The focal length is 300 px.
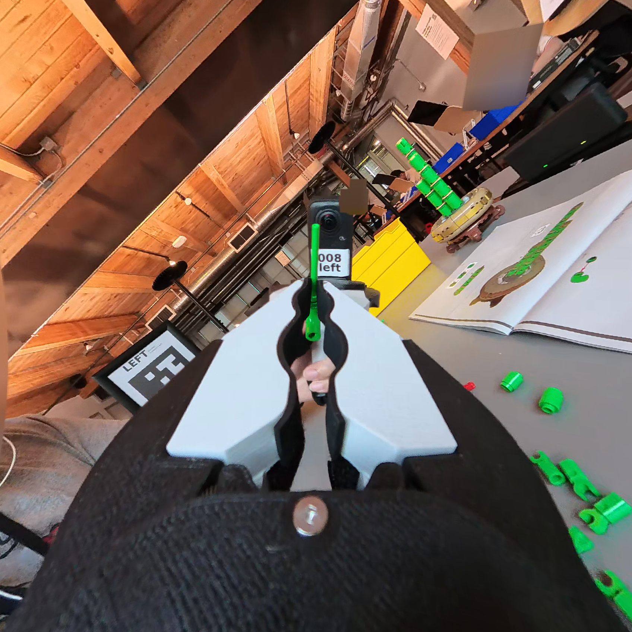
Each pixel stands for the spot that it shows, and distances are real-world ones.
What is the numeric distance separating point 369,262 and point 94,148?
3350 millimetres

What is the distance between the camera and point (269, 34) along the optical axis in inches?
104.67

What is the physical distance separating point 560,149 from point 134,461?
555mm

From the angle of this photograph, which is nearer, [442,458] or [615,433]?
[442,458]

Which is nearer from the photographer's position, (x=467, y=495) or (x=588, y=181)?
(x=467, y=495)

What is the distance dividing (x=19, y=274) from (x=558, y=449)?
12.893ft

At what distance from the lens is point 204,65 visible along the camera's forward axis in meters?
2.665

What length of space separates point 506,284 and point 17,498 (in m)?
0.507

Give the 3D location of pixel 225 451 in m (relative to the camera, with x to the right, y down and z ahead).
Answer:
(-0.019, 0.029, 0.065)

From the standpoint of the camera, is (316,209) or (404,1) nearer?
(316,209)

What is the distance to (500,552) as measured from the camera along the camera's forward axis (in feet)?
0.154

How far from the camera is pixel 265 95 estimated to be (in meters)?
2.723

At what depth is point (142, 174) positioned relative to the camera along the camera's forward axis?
8.996 feet

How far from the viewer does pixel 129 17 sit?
2.401 m

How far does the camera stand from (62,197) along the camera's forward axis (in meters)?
2.726

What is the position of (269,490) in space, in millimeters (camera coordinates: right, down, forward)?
(-44, 164, 288)

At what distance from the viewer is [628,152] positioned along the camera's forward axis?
11.20 inches
